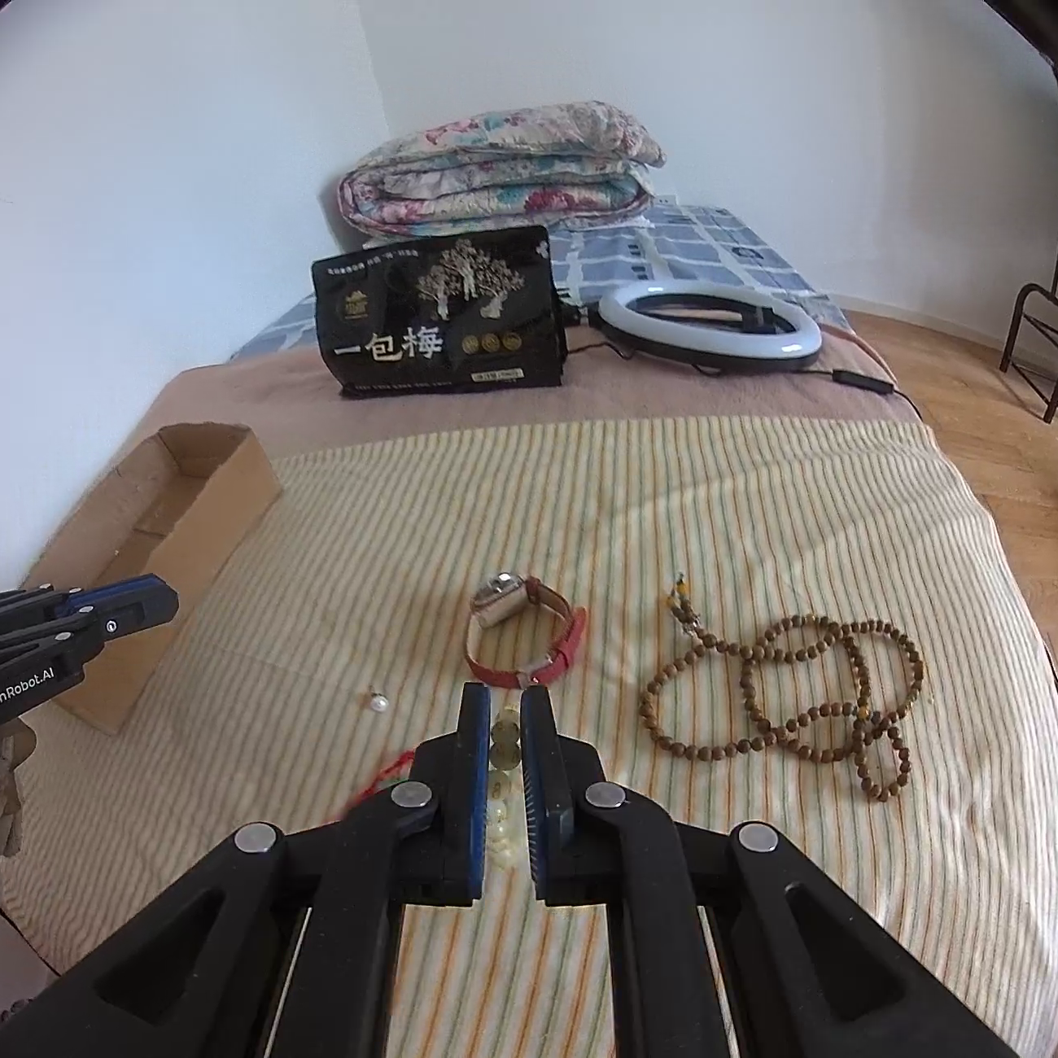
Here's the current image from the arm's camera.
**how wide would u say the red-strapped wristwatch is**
5.9 centimetres

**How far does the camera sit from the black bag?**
41.1 centimetres

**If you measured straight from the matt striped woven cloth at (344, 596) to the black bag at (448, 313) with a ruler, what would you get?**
27.5 centimetres

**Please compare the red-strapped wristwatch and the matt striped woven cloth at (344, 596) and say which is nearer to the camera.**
the red-strapped wristwatch

